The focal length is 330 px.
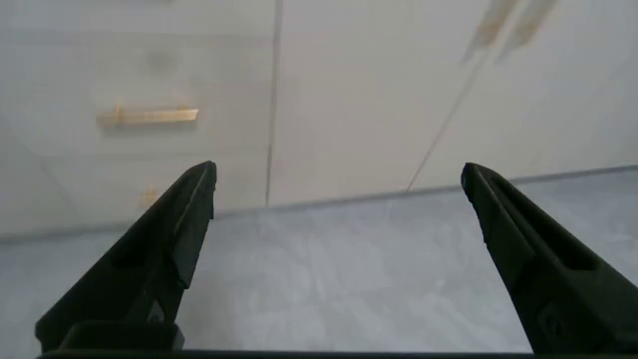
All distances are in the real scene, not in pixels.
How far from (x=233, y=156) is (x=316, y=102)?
8.82 inches

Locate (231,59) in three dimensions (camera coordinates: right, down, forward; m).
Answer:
(-0.147, -0.205, 0.561)

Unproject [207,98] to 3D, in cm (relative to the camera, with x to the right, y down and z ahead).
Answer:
(-20.3, -14.9, 60.7)

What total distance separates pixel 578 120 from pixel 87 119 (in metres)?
1.298

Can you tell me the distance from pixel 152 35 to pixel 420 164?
75.6cm

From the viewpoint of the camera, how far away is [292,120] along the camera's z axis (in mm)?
710

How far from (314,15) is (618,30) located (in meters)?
0.732

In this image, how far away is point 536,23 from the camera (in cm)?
65.6

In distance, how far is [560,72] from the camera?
0.804 m

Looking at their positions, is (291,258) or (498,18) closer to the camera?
(498,18)

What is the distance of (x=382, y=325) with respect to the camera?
82.2cm

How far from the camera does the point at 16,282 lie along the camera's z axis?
2.483 ft

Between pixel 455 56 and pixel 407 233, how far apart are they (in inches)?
20.59

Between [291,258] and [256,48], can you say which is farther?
[291,258]

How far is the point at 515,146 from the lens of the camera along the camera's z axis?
103.0 centimetres

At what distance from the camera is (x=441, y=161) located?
3.248 ft

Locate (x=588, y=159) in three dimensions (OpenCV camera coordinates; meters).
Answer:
(1.061, -0.074, 1.256)

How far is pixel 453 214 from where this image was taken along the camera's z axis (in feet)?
3.460

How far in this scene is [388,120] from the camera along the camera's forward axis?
2.613 ft

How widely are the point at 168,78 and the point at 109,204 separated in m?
0.393

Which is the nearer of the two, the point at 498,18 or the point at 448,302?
the point at 498,18
